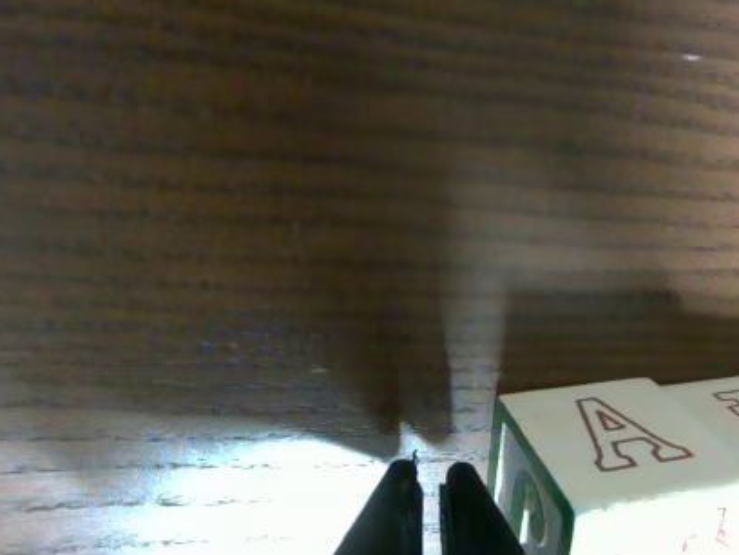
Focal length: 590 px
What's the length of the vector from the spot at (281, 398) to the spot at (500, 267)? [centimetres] 4.0 cm.
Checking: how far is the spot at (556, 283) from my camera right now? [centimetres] 9.5 cm.
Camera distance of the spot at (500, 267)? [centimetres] 9.2 cm.
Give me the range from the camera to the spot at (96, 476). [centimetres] 9.4 cm.
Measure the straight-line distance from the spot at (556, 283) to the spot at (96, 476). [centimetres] 7.8 cm.
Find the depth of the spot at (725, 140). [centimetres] 9.0 cm.
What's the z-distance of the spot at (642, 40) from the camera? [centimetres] 8.2 cm.
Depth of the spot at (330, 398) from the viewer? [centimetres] 9.6 cm.
